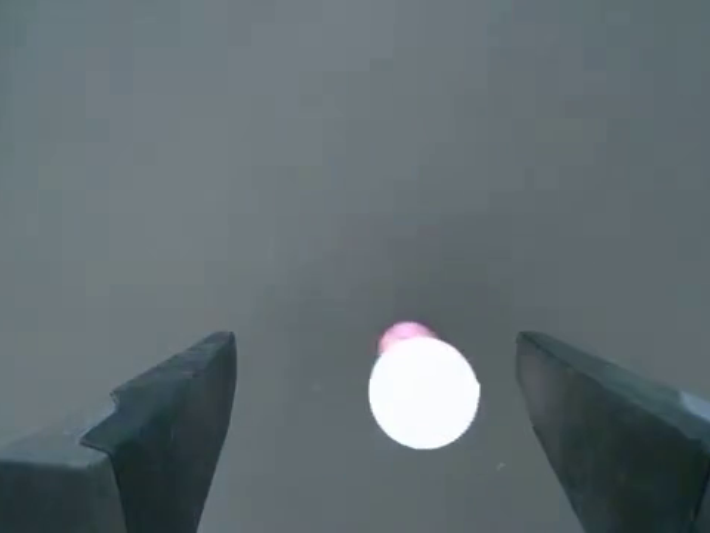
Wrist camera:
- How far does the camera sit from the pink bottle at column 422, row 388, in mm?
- Looks like 119 mm.
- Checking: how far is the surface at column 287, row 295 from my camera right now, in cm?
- Roughly 18.0 cm.
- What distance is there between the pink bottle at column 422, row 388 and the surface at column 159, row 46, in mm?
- 160 mm or so.
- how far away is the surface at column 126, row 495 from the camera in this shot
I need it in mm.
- 60 mm or so.
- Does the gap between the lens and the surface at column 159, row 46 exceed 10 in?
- nope
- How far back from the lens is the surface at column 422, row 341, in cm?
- The surface at column 422, row 341 sits about 12.2 cm away.
